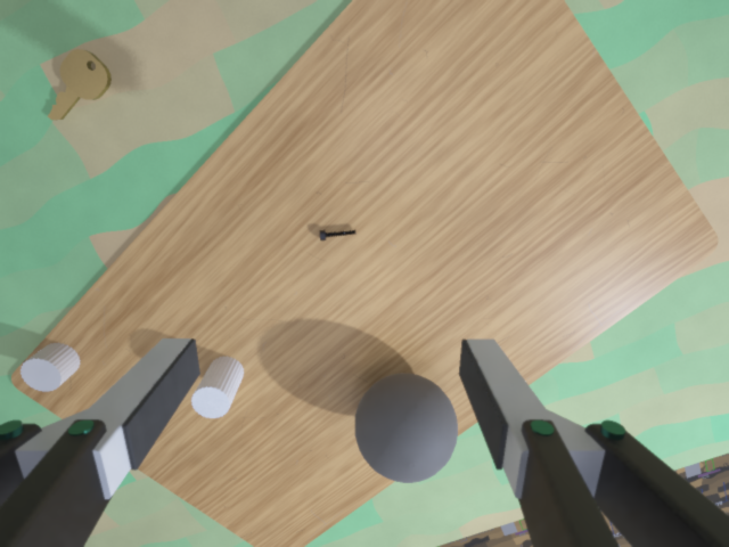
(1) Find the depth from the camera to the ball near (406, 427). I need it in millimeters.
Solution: 206 millimeters
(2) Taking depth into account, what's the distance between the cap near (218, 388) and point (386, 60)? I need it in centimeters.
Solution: 18.3 centimeters
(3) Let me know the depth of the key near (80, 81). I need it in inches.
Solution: 7.6 inches
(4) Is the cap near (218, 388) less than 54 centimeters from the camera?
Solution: yes
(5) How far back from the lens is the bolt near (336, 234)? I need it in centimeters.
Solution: 21.9 centimeters
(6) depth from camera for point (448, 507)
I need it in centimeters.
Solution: 29.7 centimeters
